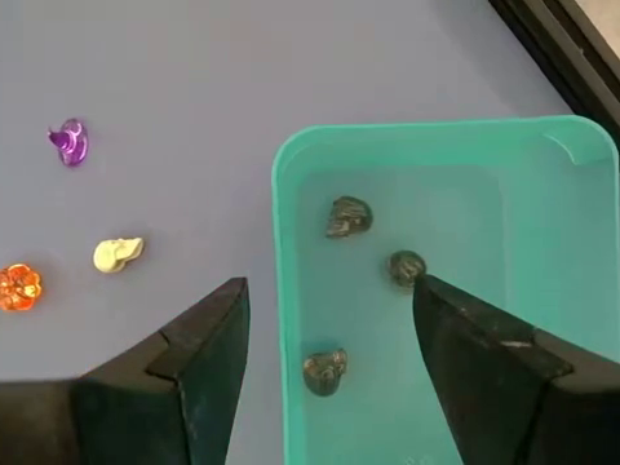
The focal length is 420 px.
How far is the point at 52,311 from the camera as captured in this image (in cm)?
21.1

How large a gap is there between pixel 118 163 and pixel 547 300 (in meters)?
0.22

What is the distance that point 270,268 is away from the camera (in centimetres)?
21.7

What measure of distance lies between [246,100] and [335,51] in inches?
2.07

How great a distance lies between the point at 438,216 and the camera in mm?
221

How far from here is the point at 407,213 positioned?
8.65 inches

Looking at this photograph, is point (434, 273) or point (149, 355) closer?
point (149, 355)

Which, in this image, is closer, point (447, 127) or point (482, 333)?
point (482, 333)

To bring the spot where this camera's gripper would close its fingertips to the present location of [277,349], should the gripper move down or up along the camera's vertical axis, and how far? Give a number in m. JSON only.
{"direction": "down", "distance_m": 0.042}

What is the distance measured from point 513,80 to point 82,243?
0.24 metres

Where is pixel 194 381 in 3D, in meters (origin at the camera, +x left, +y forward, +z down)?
(0.018, 0.065, 0.023)

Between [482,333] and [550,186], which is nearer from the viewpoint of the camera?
[482,333]

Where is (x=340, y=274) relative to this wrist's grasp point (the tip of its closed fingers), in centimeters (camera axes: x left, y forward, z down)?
(-1.0, 10.8, 0.3)

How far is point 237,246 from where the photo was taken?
0.708 ft

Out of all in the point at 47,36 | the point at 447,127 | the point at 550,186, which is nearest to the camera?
the point at 447,127

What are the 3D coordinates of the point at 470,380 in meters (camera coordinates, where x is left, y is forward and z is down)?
(-0.030, 0.080, 0.028)

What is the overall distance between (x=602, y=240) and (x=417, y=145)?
78 mm

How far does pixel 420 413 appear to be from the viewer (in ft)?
0.73

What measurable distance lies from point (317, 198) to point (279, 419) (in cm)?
11.6

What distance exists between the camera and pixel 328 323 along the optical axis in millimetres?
218

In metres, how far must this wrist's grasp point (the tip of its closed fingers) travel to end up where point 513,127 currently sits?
0.10

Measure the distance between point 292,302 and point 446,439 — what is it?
10.8 centimetres

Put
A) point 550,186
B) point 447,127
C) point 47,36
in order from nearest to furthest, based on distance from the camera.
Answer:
point 447,127, point 550,186, point 47,36

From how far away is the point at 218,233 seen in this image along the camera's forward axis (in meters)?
0.21

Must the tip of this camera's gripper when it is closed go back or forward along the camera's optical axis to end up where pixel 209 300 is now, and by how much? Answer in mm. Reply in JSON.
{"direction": "back", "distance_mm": 20}

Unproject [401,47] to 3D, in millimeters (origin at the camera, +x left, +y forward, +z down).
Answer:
(-47, 219, -96)

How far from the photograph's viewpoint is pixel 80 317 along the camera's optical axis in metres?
0.21
